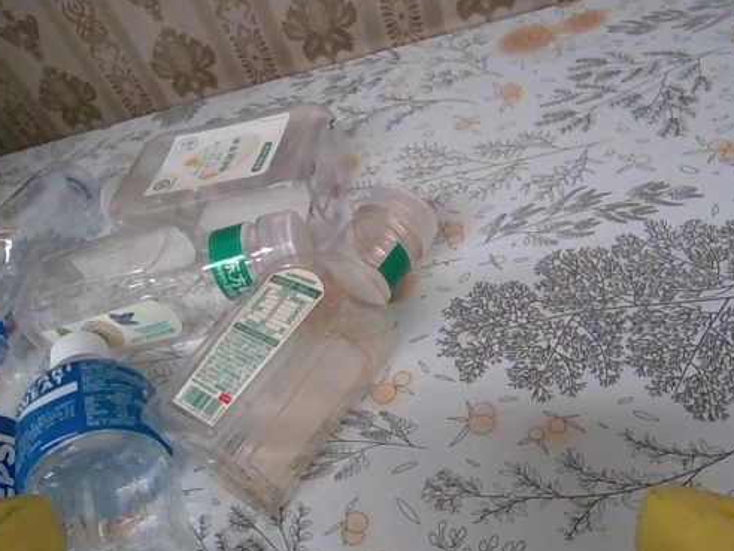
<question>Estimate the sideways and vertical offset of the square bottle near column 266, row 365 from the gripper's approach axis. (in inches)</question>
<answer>left by 1.2; down by 1.9</answer>
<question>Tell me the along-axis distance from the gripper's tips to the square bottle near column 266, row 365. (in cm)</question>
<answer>12.7</answer>
